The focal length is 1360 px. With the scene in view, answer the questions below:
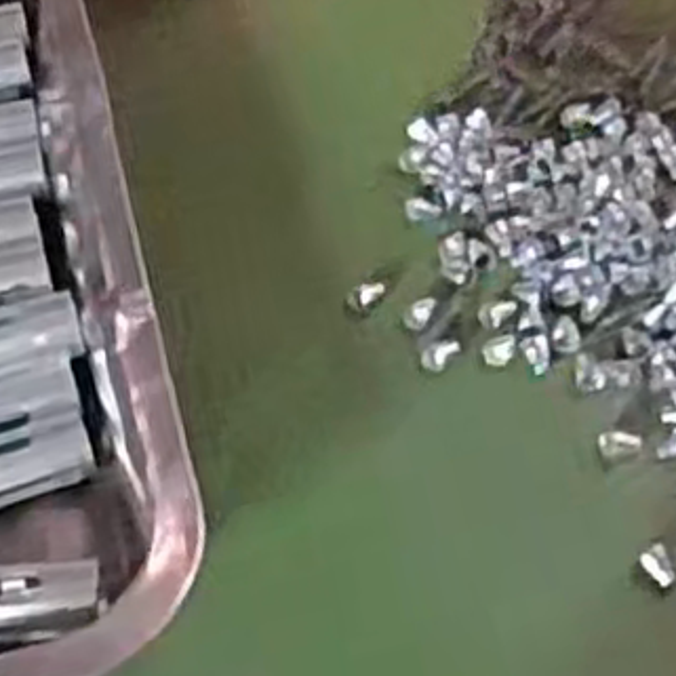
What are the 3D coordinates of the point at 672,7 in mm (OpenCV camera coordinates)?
(107, -106, 435)

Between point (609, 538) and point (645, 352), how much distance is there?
2.11 inches

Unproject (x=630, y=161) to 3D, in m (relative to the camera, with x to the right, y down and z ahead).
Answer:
(0.086, -0.052, 0.403)

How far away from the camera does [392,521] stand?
355mm

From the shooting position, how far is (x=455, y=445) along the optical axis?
363 millimetres

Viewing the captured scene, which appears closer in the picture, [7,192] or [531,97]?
[7,192]

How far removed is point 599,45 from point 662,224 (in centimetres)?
6.8

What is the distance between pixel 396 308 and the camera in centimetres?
38.5

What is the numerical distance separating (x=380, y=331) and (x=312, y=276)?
27 mm

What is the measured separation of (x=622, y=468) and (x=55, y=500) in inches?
5.71

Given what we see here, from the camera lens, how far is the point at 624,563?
34.3 cm

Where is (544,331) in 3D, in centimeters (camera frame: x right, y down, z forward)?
(5.6, -0.2, 37.5)

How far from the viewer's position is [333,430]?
36.8cm

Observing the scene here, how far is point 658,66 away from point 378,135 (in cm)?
9.0

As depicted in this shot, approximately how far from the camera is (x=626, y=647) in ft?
1.106

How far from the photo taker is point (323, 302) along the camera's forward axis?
388 mm

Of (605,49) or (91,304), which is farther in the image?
(605,49)

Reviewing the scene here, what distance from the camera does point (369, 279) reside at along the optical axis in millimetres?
390

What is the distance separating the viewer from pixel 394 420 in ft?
1.209

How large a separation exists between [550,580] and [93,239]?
14.9cm

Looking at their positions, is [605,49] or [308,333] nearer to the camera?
[308,333]
